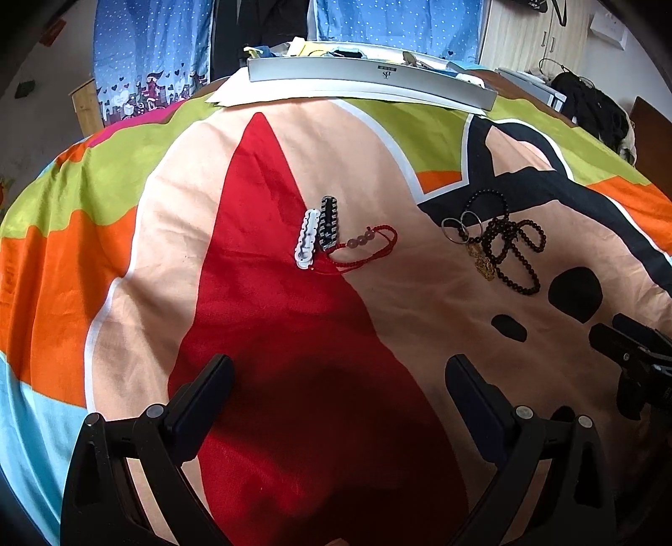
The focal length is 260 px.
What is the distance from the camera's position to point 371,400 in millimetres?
107

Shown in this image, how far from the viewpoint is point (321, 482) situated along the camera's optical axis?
82 millimetres

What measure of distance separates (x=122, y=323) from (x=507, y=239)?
1.071 feet

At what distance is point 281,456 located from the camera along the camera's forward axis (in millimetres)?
87

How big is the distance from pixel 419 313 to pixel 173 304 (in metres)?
0.170

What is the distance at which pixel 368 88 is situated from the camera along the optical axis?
9.69 inches

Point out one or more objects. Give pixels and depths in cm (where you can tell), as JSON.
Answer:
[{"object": "small gold charm", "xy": [483, 263], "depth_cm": 20.4}, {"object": "black hair clip", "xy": [328, 223], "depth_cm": 21.2}, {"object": "red cord bracelet", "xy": [369, 248]}, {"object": "bedspread", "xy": [126, 234], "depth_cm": 17.8}, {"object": "white hair clip", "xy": [306, 245], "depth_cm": 20.1}]

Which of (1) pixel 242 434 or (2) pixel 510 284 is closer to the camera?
(1) pixel 242 434

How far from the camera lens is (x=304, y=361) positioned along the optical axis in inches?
4.89

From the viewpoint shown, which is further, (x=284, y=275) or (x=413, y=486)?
(x=284, y=275)

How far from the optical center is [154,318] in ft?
0.446

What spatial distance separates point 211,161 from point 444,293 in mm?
232

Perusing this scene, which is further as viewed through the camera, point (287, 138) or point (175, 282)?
point (287, 138)

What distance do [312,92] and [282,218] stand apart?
16.4 cm

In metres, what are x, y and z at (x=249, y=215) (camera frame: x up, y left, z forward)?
(0.058, 0.076, 0.206)

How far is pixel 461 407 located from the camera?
0.286 feet

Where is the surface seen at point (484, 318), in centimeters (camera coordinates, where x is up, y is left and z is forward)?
(-2.2, -9.4, 14.5)

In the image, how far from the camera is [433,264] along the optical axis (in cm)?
18.9
